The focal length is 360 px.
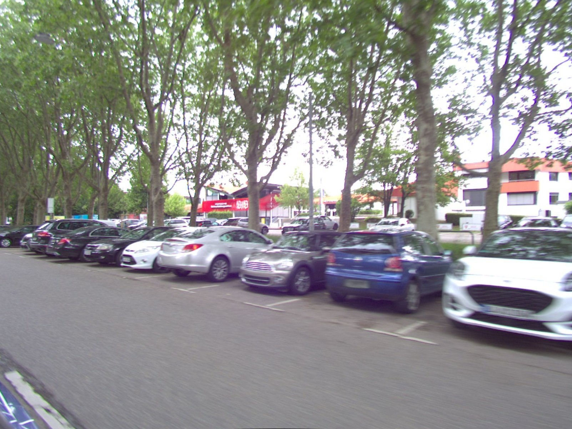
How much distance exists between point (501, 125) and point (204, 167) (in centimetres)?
2585

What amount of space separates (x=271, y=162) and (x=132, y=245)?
44.2ft

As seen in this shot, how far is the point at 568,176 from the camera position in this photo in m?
42.9

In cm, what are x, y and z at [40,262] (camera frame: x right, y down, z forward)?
(-960, 184, 1378)

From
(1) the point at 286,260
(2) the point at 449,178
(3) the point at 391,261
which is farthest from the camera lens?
(2) the point at 449,178

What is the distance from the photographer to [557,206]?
42.7 metres

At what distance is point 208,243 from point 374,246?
4.67 m

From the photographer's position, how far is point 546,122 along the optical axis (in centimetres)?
1821

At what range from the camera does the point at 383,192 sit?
42677 millimetres

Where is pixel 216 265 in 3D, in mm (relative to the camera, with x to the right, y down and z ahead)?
(-1808, 1276, 9209)

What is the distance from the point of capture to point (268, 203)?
198 feet

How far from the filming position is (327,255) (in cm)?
691

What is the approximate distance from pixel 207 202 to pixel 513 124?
5191cm

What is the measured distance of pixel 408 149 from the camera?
39.1 m

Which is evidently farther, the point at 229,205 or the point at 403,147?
the point at 229,205

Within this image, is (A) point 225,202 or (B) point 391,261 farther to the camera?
(A) point 225,202

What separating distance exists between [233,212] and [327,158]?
3222cm

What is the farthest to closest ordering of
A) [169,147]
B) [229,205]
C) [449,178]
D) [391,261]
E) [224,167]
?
[229,205] > [169,147] > [224,167] > [449,178] > [391,261]

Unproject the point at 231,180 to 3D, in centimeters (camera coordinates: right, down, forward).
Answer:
(-570, -351, 3702)

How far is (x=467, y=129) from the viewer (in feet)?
58.5

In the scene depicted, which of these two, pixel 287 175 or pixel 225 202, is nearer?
pixel 287 175

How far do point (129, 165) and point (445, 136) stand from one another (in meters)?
36.0

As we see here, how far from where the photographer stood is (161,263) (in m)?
9.17
